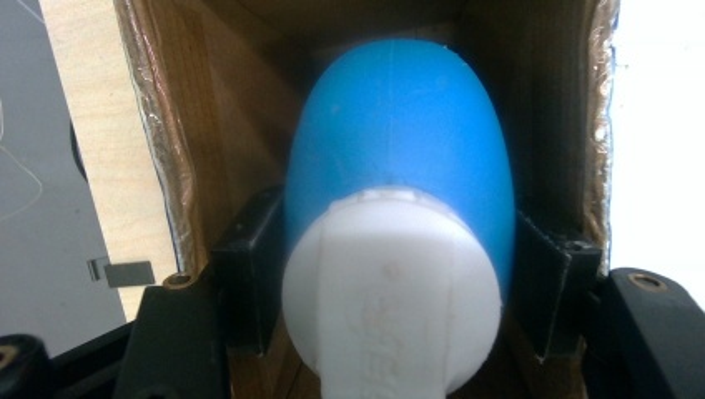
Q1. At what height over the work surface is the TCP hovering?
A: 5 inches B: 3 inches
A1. A

